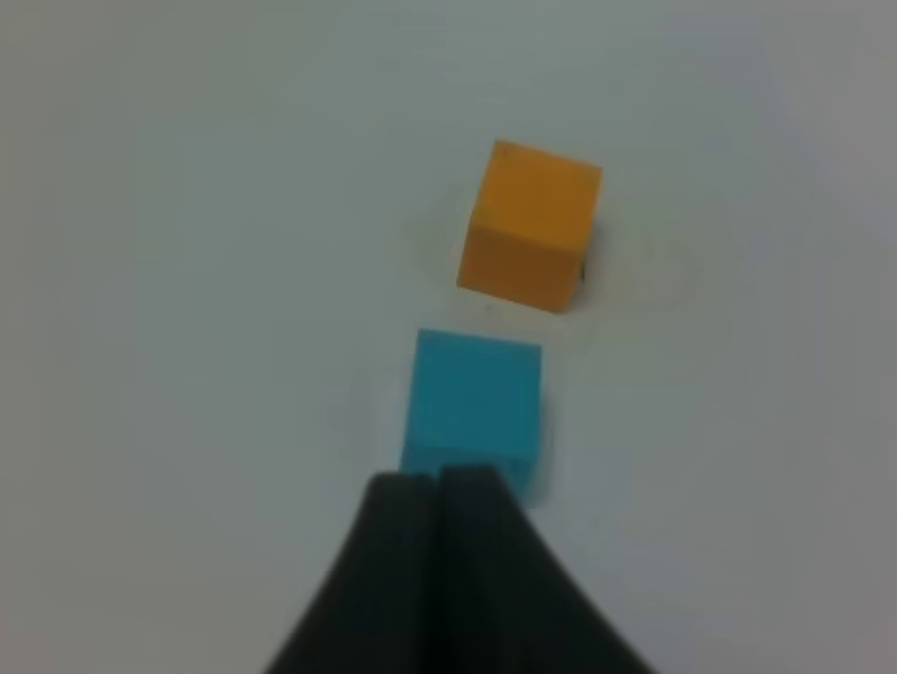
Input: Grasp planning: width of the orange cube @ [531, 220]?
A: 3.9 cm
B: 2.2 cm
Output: A
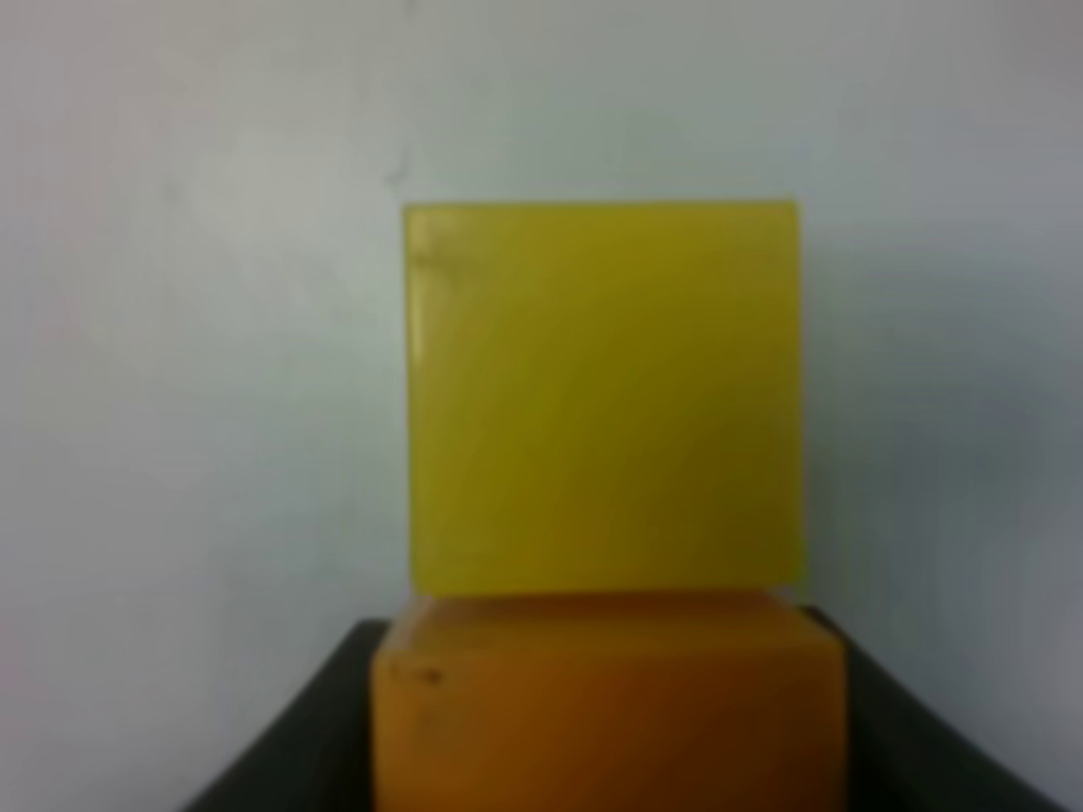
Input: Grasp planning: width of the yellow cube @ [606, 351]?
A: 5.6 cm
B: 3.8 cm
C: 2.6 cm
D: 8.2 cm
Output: B
